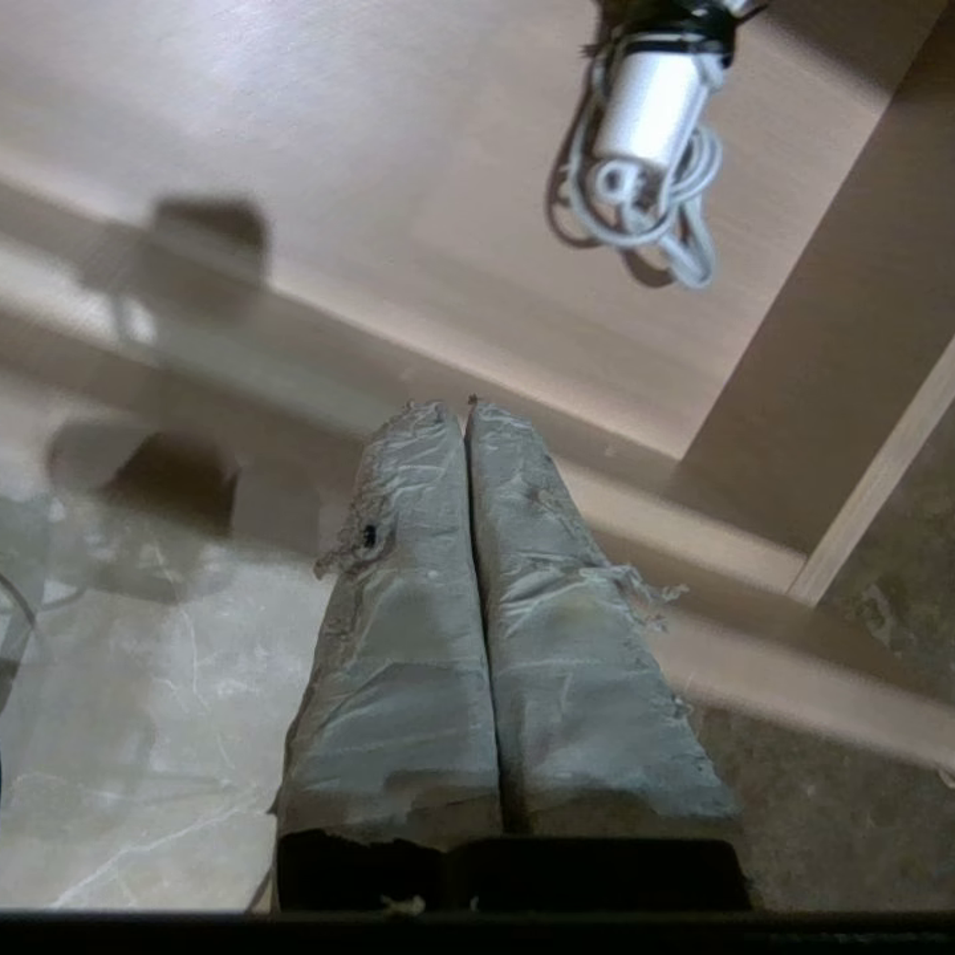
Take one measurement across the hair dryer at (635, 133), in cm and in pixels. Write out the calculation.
True size ≈ 6.9 cm
Edge pixels: (574, 126), (719, 144)
Size in pixels = sqrt((719 - 574)^2 + (144 - 126)^2) = 146 px
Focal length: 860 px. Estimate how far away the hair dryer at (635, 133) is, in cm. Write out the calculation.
Distance from the camera = focal length * true size / size in pixels = 860 * 6.9 / 146 = 40.6 cm
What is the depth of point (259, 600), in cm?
74.6
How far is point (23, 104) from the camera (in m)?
0.356
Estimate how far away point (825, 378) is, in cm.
40.7
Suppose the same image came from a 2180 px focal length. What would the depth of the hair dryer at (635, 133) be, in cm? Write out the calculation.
Distance from the camera = focal length * true size / size in pixels = 2180 * 6.9 / 146 = 103.0 cm
